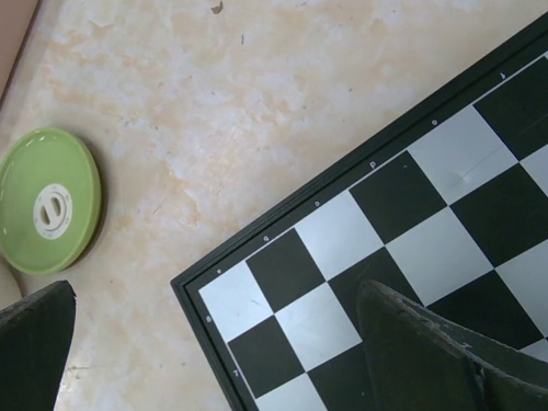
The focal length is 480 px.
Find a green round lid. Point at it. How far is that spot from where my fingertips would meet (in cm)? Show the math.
Where the fingertips would meet: at (215, 292), depth ≈ 14.9 cm
Green round lid: at (48, 191), depth ≈ 37.1 cm
Ahead = object depth - fingertip depth = 37.1 - 14.9 = 22.2 cm
Right of the fingertips ≈ -13.7 cm
Down from the fingertips ≈ -4.8 cm
Straight-line distance = √(ahead² + right² + down²) = √(22.2² + (-13.7)² + (-4.8)²) = 26.5 cm
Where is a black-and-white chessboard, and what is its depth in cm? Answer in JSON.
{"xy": [506, 206], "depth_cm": 21.7}
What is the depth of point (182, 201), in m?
0.325
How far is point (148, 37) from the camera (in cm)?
34.9
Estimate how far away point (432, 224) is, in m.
0.231
